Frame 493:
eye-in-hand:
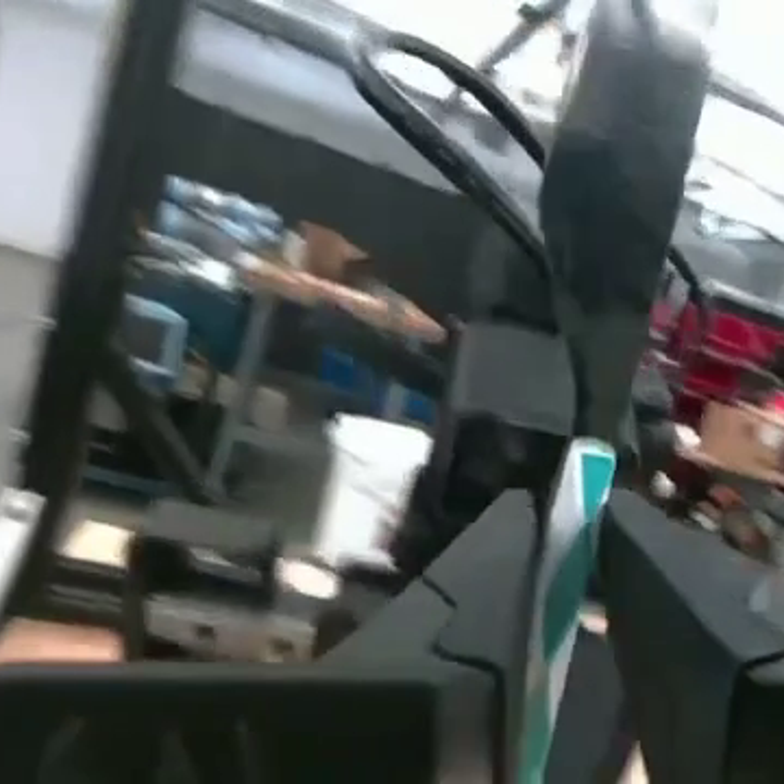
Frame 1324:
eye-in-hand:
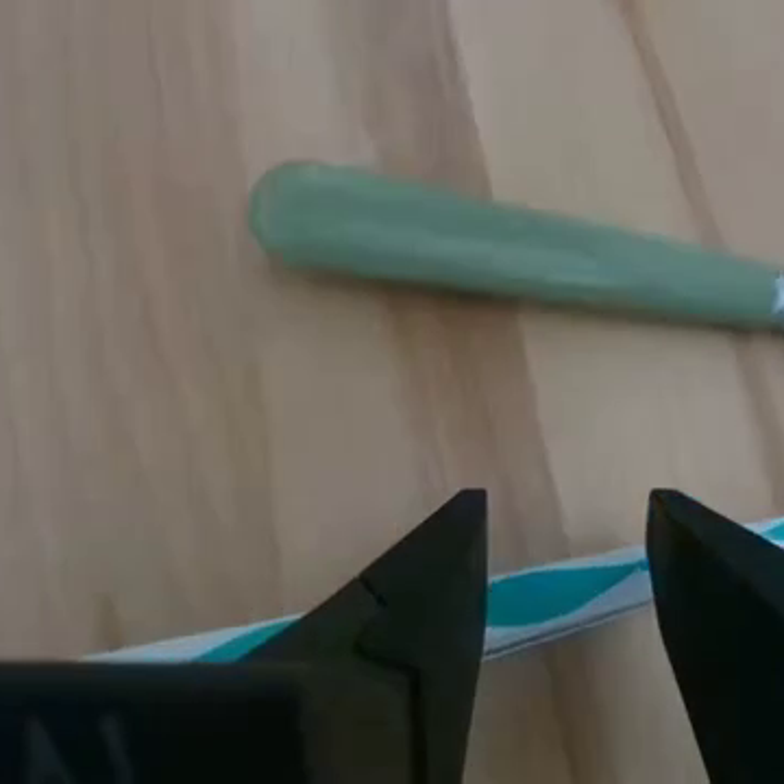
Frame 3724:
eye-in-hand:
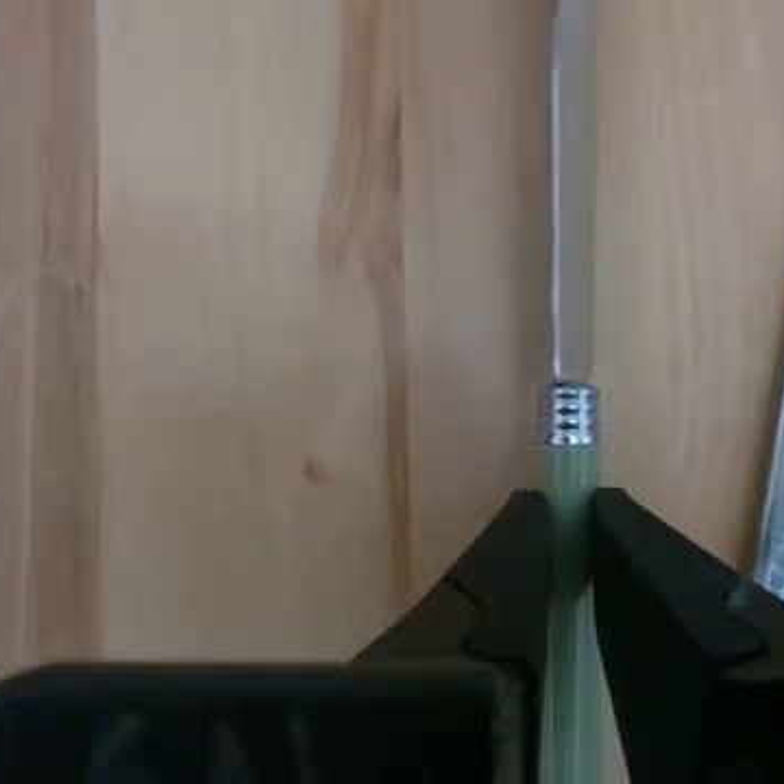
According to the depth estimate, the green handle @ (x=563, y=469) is 112 mm from the camera.
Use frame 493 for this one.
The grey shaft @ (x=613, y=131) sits 65 mm from the gripper's fingertips.
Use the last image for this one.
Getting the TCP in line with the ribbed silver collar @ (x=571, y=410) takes 2 mm right and 14 mm up.
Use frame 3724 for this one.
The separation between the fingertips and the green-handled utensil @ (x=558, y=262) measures 43 mm.
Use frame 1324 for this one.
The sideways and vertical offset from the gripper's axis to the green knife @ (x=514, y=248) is 8 mm left and 39 mm up.
